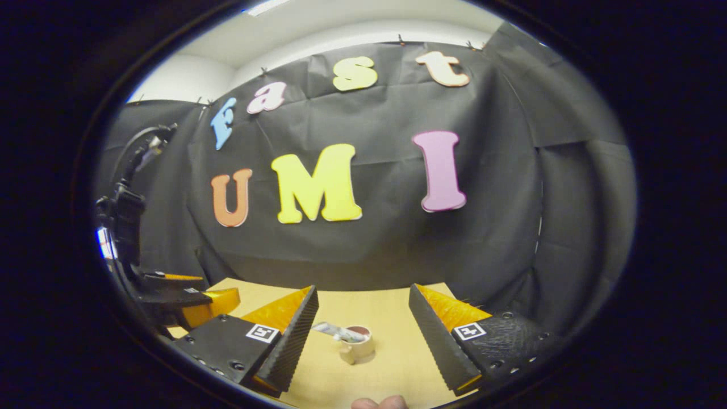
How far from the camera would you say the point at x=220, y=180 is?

Its depth is about 708 mm.

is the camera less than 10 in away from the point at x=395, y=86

No.

